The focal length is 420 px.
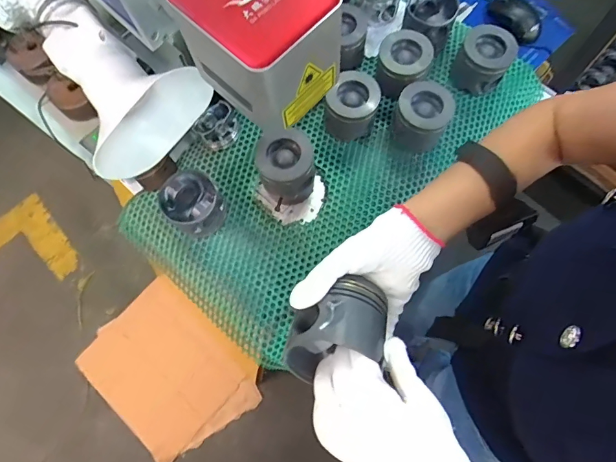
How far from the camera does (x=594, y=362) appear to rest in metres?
0.26

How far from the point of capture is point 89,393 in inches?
55.33

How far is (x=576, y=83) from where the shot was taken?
1.33 metres

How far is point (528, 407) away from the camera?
0.29 m

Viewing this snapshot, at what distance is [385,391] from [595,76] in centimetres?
139.3

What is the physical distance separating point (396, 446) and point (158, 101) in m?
0.50

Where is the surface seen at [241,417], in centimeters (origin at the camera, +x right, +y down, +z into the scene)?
(-21.2, 58.9, 133.8)

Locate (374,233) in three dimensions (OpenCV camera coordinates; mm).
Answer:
(63, 3, 399)

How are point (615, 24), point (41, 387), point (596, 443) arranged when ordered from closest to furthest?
point (596, 443)
point (615, 24)
point (41, 387)

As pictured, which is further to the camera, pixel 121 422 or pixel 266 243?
pixel 121 422

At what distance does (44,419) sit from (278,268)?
4.083 ft

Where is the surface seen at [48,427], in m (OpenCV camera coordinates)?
(-0.861, 0.651, 1.400)

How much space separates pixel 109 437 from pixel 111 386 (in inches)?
6.09

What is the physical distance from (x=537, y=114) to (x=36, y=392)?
1679 mm

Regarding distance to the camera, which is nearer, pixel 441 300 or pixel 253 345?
pixel 253 345

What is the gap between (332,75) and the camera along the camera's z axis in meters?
0.41

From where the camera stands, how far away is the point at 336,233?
0.70m

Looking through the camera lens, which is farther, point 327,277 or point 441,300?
point 441,300

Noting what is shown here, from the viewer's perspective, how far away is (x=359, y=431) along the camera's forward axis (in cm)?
35.7

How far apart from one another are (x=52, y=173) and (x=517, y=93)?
1557 mm

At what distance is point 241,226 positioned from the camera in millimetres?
707

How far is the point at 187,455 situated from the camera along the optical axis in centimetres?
132.0

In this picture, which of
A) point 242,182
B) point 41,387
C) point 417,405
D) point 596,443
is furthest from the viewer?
point 41,387
